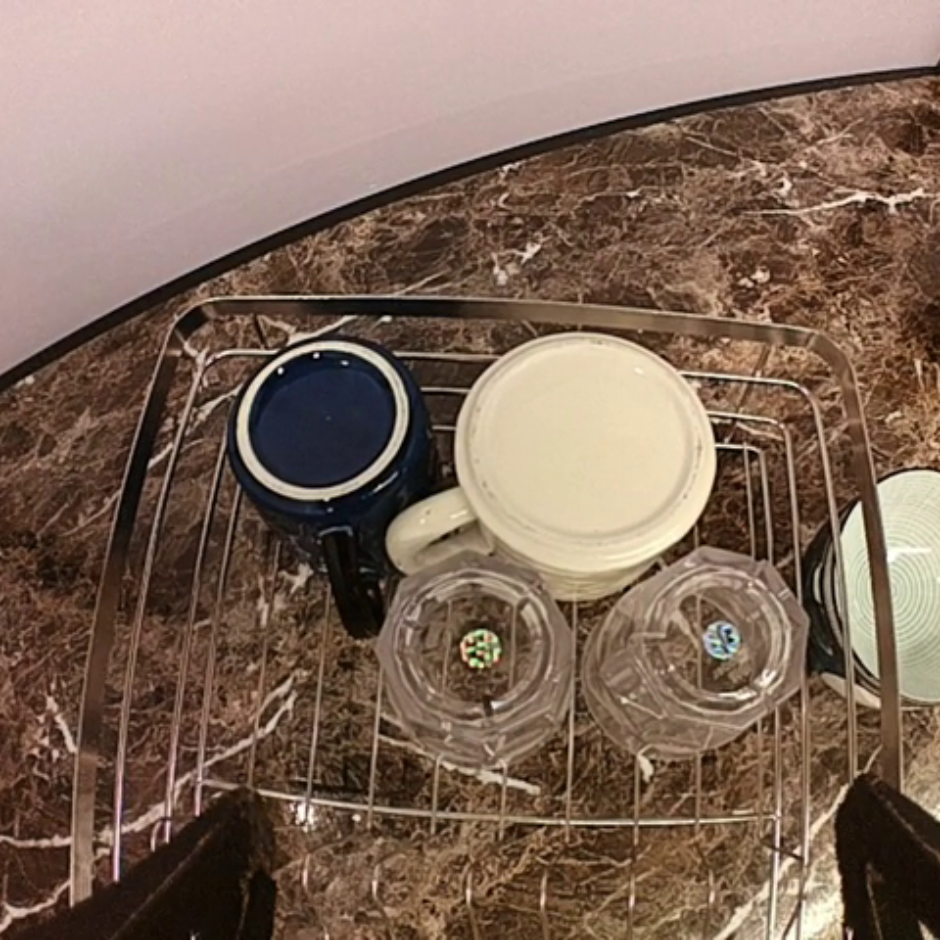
Could you estimate how far the cream mug located at (582,439) is from the fingertips of the gripper (mm)? Roughly is fine. Format: JSON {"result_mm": 176}
Are the gripper fingertips closer than 100 mm to the dark blue mug located at (329,429)? Format: JSON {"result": false}
